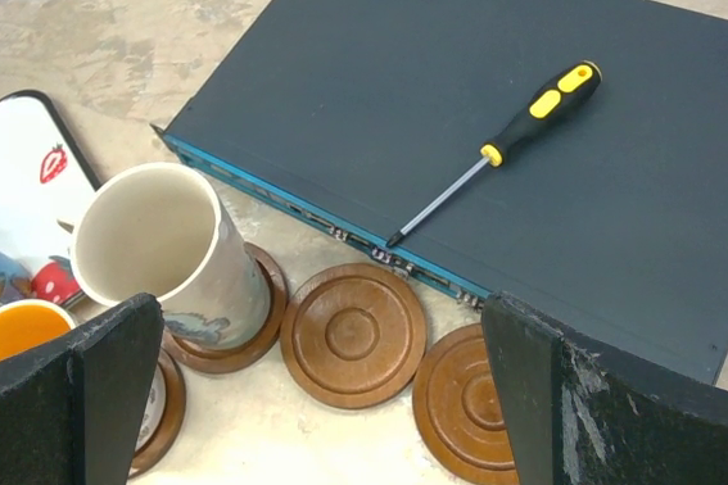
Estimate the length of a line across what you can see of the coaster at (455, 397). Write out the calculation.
Real size ~ 9.5 cm
Edges: (440, 340), (475, 482)
Size in pixels = sqrt((475 - 440)**2 + (482 - 340)**2) = 146 px
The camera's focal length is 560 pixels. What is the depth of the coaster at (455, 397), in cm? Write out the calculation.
Depth = focal length * real size / size in pixels = 560 * 9.5 / 146 = 36.4 cm
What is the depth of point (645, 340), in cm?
34.3
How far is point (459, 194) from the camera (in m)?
0.406
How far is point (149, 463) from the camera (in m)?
0.404
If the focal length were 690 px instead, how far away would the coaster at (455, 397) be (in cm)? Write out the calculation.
Depth = focal length * real size / size in pixels = 690 * 9.5 / 146 = 44.9 cm
